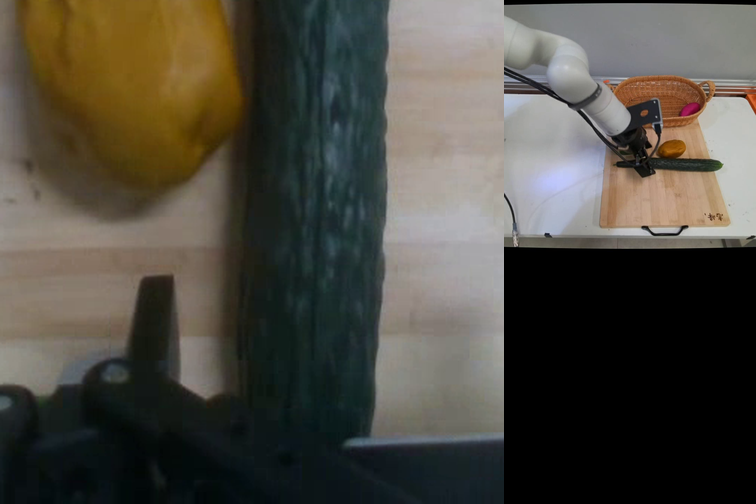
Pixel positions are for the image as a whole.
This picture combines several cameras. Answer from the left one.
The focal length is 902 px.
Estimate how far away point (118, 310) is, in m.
0.246
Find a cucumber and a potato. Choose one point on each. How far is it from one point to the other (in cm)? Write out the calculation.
Cucumber: at (315, 130), depth ≈ 21.6 cm
Potato: at (120, 10), depth ≈ 20.7 cm
Gap in the image plane ≈ 5.3 cm
Depth gap = 21.6 - 20.7 = 0.9 cm
Distance = sqrt(gap in the image plane^2 + depth gap^2) = sqrt(5.3^2 + 0.9^2) = 5.4 cm
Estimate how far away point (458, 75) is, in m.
0.253
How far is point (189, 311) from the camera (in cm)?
24.4
